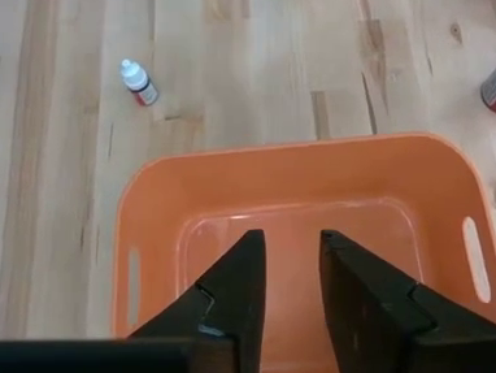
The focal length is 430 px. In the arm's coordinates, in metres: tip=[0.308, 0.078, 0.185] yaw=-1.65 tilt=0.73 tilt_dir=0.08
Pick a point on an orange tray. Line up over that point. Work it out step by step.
Orange tray: pixel (387, 189)
Going straight down, the gripper lands at: (313, 307)
Gap right in the picture ≈ 0.054 m
Gap up in the picture ≈ 0.078 m
Picture right, in the arm's axes = (cos(yaw), sin(yaw)) = (cos(-1.65), sin(-1.65)) = (-0.079, -0.997)
Picture up, in the arm's axes = (-sin(yaw), cos(yaw)) = (0.997, -0.079)
Move = gap right × picture right + gap up × picture up = 0.054 × (-0.079, -0.997) + 0.078 × (0.997, -0.079) = (0.073, -0.060) m
Target = tip + move = (0.308, 0.078) + (0.073, -0.060) = (0.381, 0.018) m
Length of the move = √(0.073² + (-0.060)²) = 0.094 m
Lined up to begin with (within 0.02 m)? 0.094 ≥ 0.02, so no
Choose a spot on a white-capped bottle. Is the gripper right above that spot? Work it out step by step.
White-capped bottle: pixel (134, 74)
Going straight down, the gripper lands at: (313, 307)
Gap right in the picture ≈ -0.128 m
Gap up in the picture ≈ 0.166 m
Picture right, in the arm's axes = (cos(yaw), sin(yaw)) = (cos(-1.65), sin(-1.65)) = (-0.079, -0.997)
Picture up, in the arm's axes = (-sin(yaw), cos(yaw)) = (0.997, -0.079)
Move = gap right × picture right + gap up × picture up = -0.128 × (-0.079, -0.997) + 0.166 × (0.997, -0.079) = (0.176, 0.115) m
Target = tip + move = (0.308, 0.078) + (0.176, 0.115) = (0.484, 0.193) m
Length of the move = √(0.176² + 0.115²) = 0.210 m
Lined up (within 0.02 m)? 0.210 ≥ 0.02, so no
